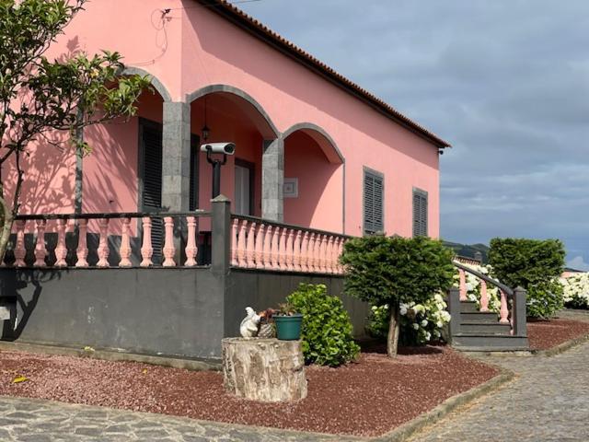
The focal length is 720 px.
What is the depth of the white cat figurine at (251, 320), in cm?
867.2
